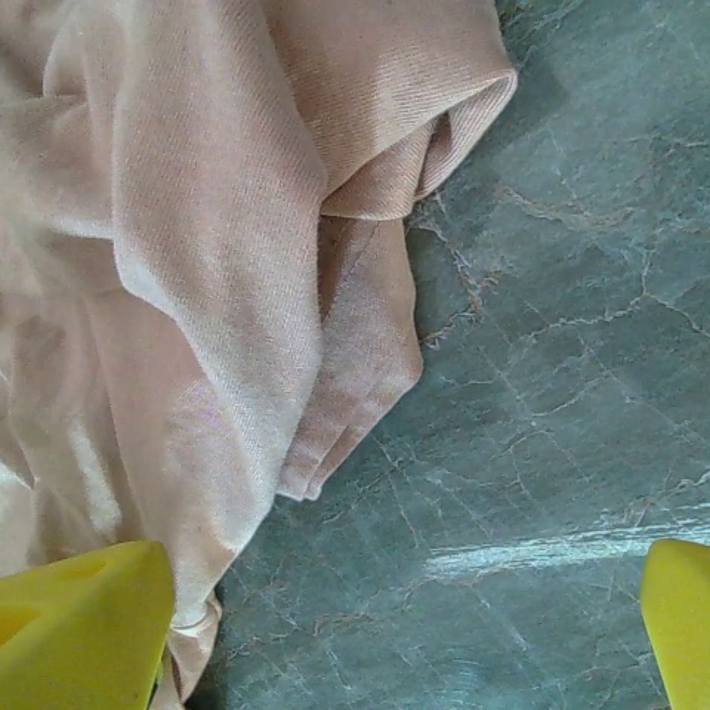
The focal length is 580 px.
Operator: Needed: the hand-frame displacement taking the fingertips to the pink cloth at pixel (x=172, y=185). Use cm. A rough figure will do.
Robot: 5 centimetres to the left, 5 centimetres up, 5 centimetres forward
